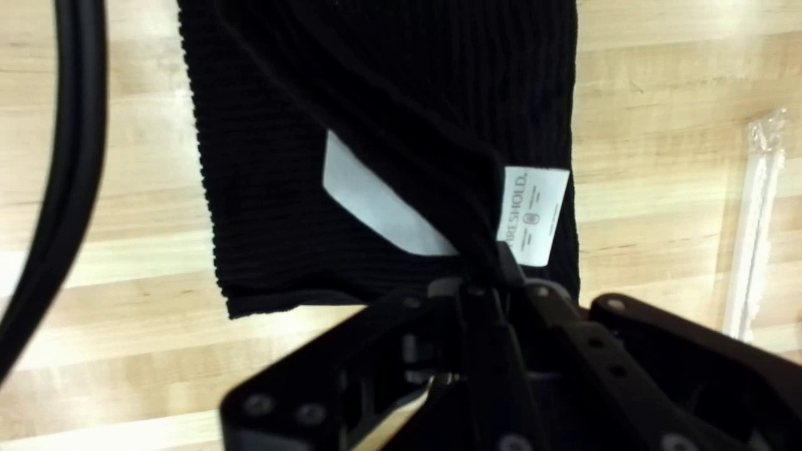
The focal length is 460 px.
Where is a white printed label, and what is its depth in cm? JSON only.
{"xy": [533, 212], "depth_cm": 17.1}
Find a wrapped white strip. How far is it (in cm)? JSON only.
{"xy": [755, 232], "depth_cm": 30.8}
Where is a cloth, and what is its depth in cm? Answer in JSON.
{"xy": [270, 207], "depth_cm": 24.3}
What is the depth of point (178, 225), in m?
0.270
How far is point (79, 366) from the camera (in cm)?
29.5
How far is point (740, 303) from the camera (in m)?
0.329
